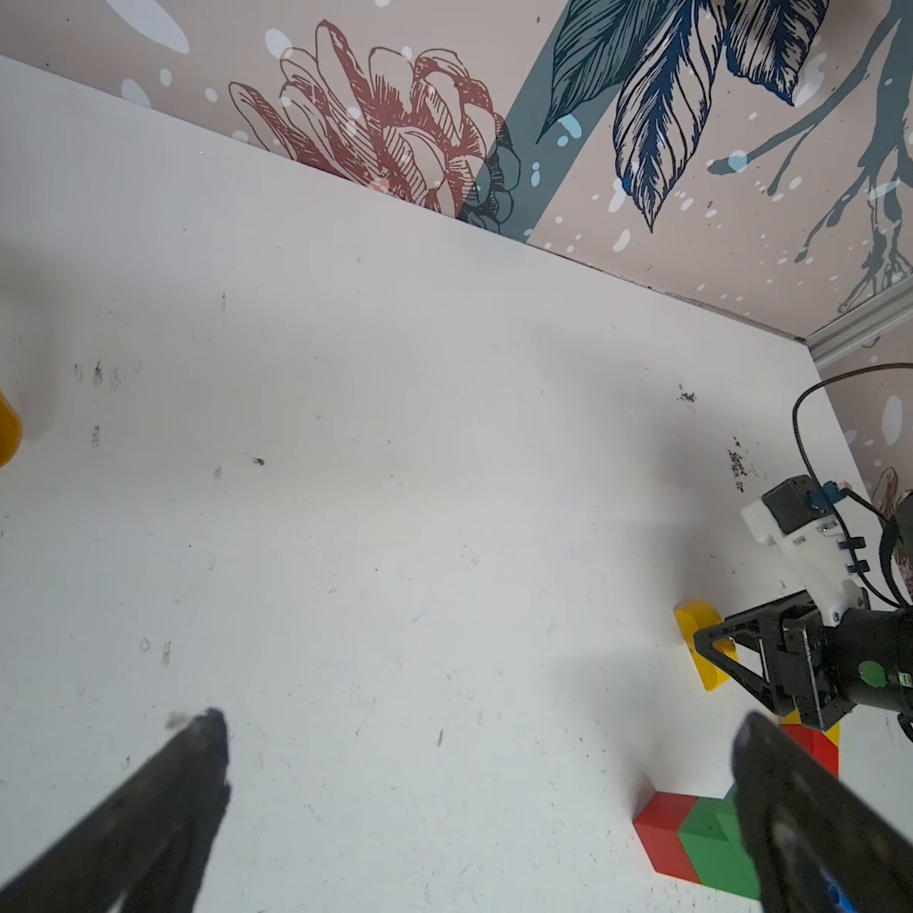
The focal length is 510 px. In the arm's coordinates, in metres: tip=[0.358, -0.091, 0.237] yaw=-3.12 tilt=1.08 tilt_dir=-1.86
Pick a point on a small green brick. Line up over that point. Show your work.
Small green brick: at (710, 838)
Spot straight below the gripper: (264, 754)
Error right in the image ~ 0.243 m
Error up in the image ~ -0.039 m
Image right, in the arm's axes = (cos(yaw), sin(yaw)) = (cos(-3.12), sin(-3.12)) = (-1.000, -0.022)
Image up, in the arm's axes = (-sin(yaw), cos(yaw)) = (0.022, -1.000)
Move = error right * image right + error up * image up = 0.243 * (-1.000, -0.022) + (-0.039) * (0.022, -1.000) = (-0.244, 0.034) m
New position = tip + move = (0.358, -0.091) + (-0.244, 0.034) = (0.114, -0.057) m
Distance to move = sqrt((-0.244)**2 + 0.034**2) = 0.246 m
Lined up before moving (within 0.02 m)? 0.246 >= 0.02, so no
